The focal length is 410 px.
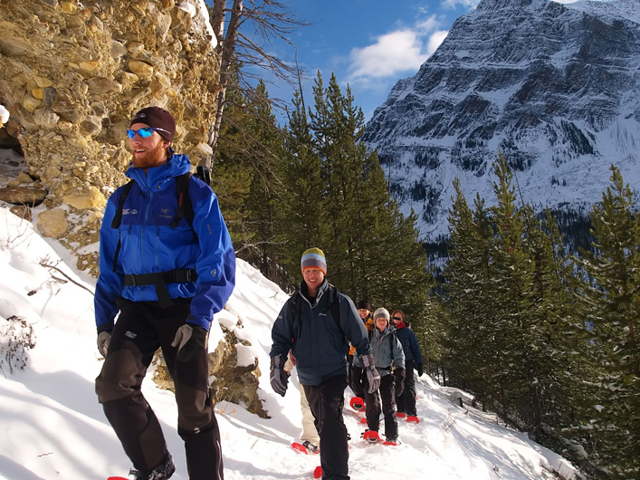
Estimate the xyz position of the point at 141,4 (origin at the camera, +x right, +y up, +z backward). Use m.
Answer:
(-2.67, 3.51, -5.94)

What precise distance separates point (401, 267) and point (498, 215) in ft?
23.7

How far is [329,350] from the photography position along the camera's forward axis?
11.8ft

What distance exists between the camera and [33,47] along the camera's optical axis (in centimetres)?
469

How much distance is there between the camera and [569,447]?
62.5ft

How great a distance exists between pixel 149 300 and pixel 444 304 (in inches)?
1300

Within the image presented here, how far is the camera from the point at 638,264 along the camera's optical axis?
47.9 feet

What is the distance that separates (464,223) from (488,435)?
48.3 ft

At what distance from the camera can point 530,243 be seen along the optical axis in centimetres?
2291

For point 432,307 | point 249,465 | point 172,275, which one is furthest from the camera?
point 432,307

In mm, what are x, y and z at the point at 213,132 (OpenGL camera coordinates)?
(-2333, 2342, -8788)

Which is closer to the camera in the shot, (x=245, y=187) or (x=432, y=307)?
(x=245, y=187)

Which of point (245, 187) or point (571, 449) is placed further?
point (571, 449)

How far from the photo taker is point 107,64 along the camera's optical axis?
544 cm

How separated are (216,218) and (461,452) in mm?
7112

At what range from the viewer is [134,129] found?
2.33 metres

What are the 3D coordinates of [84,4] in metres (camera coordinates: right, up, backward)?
(-3.08, 3.08, -5.17)

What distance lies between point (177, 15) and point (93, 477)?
7.16m

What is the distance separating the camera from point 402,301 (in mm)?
19429

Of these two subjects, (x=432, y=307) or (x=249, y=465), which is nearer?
(x=249, y=465)

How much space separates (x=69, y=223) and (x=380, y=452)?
4.75 metres

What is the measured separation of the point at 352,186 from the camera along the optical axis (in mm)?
18400

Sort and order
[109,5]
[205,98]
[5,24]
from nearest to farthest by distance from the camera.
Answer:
[5,24]
[109,5]
[205,98]
